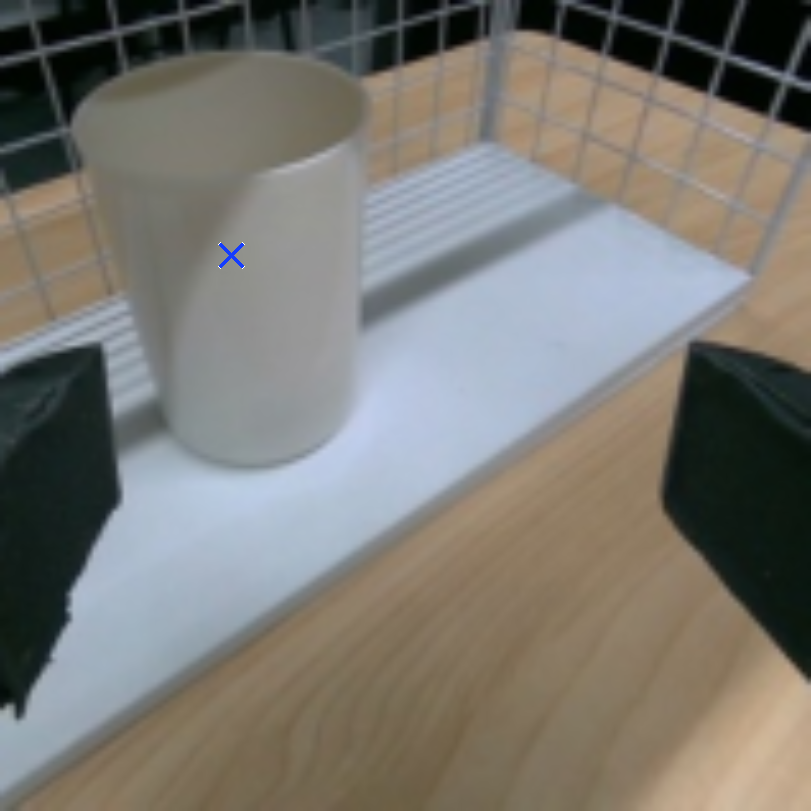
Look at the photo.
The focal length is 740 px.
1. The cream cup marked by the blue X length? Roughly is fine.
about 5 inches
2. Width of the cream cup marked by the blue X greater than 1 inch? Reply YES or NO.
YES
